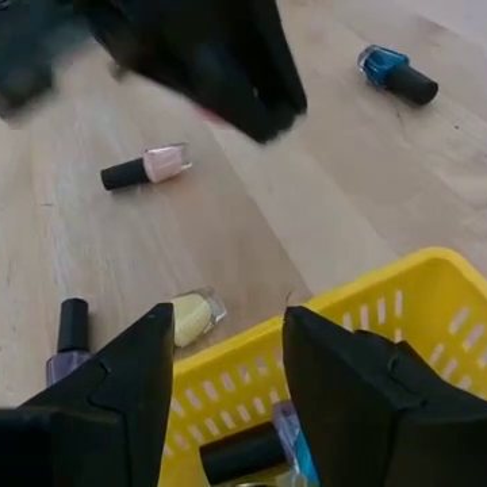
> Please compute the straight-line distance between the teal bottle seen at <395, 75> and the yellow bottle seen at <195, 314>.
20.8 centimeters.
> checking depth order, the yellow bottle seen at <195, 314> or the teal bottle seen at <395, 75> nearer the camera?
The yellow bottle.
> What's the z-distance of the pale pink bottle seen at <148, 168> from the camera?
29.1 centimeters.
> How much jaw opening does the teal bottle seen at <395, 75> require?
2.5 centimeters.
